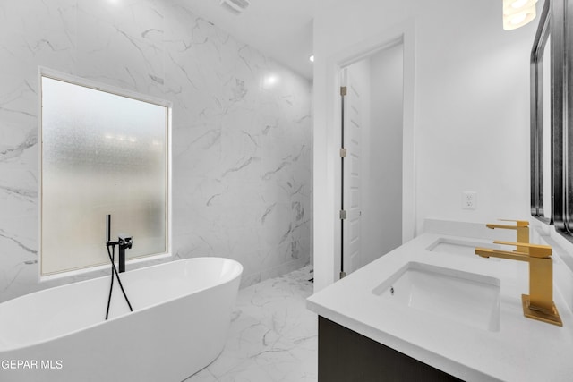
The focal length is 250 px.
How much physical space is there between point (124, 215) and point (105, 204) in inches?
6.3

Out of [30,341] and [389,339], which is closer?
[389,339]

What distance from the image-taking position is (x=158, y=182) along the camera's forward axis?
7.11 feet

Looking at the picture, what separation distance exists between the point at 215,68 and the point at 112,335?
2.31 metres

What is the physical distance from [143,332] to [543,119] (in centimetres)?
212

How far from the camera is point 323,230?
2.28m

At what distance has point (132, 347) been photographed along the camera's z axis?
1225 mm

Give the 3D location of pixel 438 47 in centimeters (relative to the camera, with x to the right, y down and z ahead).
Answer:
(98, -92, 159)

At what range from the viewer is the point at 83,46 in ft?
5.60

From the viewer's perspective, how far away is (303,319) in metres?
2.09

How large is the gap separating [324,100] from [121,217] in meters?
1.96

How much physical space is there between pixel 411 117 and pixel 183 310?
1.88 meters

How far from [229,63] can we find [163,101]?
0.87 metres

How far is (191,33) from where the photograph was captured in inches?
89.4

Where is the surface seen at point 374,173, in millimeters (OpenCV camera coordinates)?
(1048, -213, 2941)

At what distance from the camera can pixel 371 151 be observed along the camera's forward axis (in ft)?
9.77

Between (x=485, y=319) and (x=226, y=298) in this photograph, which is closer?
(x=485, y=319)

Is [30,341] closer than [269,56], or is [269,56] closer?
[30,341]

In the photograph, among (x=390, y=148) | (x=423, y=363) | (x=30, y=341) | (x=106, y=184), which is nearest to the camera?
(x=423, y=363)

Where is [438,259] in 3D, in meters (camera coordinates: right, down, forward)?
(0.62, 0.28, 1.01)

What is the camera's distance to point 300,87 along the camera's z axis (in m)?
3.49

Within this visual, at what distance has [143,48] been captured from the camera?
6.52ft

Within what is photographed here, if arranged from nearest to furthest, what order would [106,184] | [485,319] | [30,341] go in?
[485,319], [30,341], [106,184]
